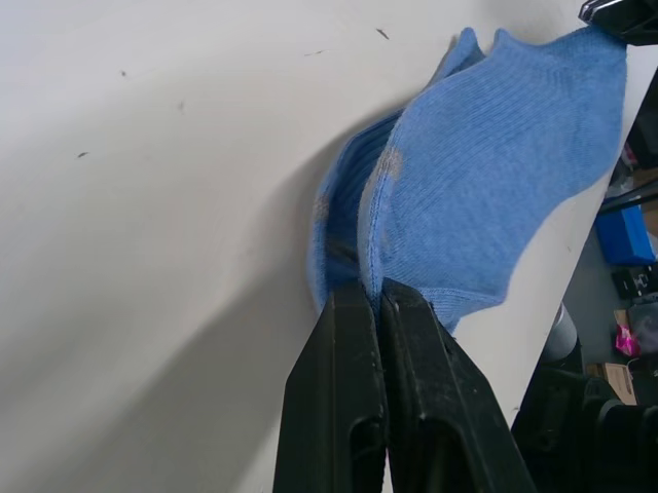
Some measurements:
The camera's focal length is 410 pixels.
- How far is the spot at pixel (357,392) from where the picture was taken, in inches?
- 2.4 inches or so.
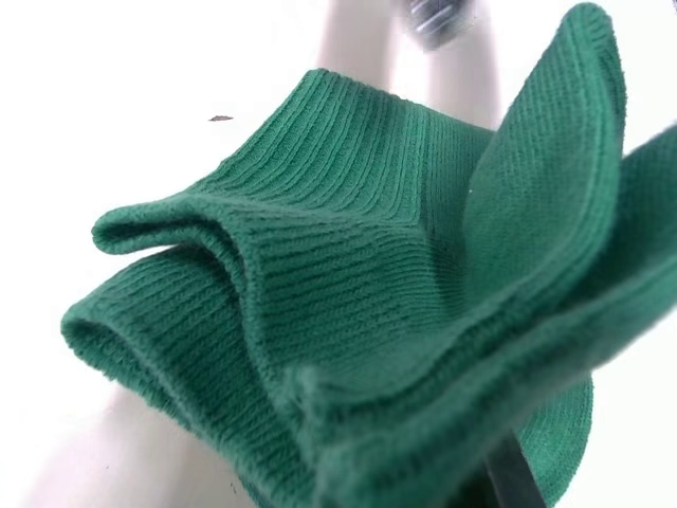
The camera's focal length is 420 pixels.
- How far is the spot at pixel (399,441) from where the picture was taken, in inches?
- 2.4 inches or so.
